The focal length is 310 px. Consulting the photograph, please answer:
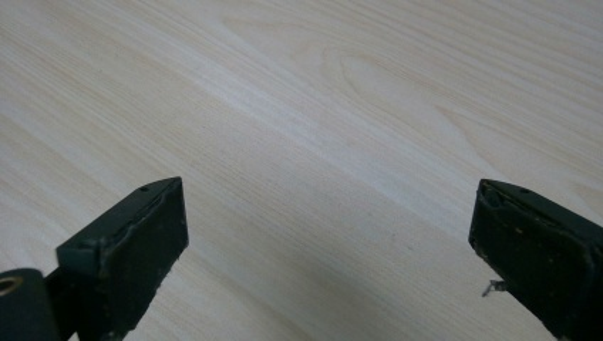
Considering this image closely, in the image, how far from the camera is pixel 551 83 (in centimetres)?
20.0

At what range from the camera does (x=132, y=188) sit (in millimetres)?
170

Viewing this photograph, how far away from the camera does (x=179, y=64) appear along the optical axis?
0.657 ft

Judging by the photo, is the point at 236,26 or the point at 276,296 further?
the point at 236,26

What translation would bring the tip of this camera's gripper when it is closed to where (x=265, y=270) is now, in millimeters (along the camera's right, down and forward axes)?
(-27, 42, 44)

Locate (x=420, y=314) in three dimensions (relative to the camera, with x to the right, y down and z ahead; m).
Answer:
(0.059, 0.070, 0.150)

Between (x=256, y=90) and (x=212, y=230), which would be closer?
(x=212, y=230)

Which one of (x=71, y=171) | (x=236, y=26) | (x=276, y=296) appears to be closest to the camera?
(x=276, y=296)

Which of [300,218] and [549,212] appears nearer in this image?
[549,212]

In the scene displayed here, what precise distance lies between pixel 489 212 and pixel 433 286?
0.285 feet

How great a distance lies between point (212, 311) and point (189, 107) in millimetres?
118

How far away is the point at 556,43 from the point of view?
212 mm

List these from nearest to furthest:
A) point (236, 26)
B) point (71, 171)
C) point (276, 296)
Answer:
1. point (276, 296)
2. point (71, 171)
3. point (236, 26)

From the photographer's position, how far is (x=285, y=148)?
180 millimetres

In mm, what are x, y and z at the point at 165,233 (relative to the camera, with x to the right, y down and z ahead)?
(-35, 16, 79)

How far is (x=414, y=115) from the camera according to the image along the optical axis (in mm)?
190

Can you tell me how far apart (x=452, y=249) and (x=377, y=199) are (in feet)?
0.151

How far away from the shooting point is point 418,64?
20.3 centimetres

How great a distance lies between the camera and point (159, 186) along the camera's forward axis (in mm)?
82

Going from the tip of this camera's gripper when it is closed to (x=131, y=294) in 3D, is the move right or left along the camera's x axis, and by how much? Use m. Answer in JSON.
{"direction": "left", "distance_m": 0.046}

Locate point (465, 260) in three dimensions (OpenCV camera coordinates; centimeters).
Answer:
(8.6, 4.6, 15.9)

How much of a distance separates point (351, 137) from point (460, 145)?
0.064 m

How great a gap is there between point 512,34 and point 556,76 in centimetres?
4.1

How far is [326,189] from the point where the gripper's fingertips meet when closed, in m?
0.060

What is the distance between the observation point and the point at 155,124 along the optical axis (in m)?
0.184

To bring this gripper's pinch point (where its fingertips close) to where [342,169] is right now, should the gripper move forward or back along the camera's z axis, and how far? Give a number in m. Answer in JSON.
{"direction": "forward", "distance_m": 0.064}

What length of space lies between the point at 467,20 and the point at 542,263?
0.207 m
